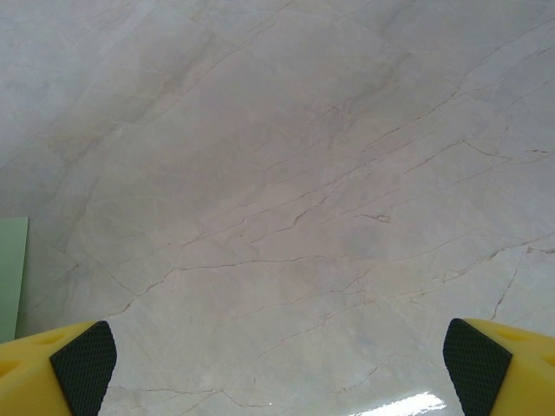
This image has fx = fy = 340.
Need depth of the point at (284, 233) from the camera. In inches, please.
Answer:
The point at (284, 233) sits about 8.7in away.
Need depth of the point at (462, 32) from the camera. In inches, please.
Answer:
The point at (462, 32) sits about 8.1in away.
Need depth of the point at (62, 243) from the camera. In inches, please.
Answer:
The point at (62, 243) sits about 10.4in away.
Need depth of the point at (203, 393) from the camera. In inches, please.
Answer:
The point at (203, 393) sits about 8.8in away.
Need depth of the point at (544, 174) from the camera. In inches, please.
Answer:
The point at (544, 174) sits about 7.4in away.
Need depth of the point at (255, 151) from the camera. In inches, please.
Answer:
The point at (255, 151) sits about 9.1in away.
